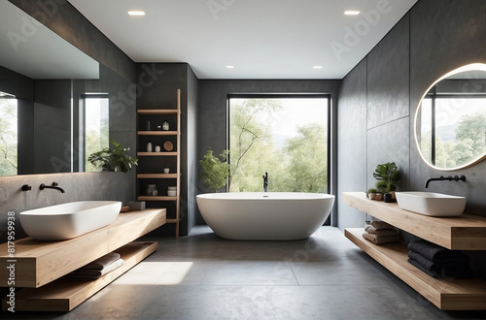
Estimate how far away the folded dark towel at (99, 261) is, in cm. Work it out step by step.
Endpoints: (86, 269), (117, 253)
Real size ~ 33.6 cm
Size in the image = sqrt((117 - 86)**2 + (269 - 253)**2) = 35 px
Focal length ~ 360 px
Depth = focal length * real size / size in the image = 360 * 33.6 / 35 = 345.6 cm
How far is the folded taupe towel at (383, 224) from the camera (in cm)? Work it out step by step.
Endpoints: (371, 225), (392, 225)
Real size ~ 23.5 cm
Size in the image = 392 - 371 = 21 px
Depth = focal length * real size / size in the image = 360 * 23.5 / 21 = 402.9 cm
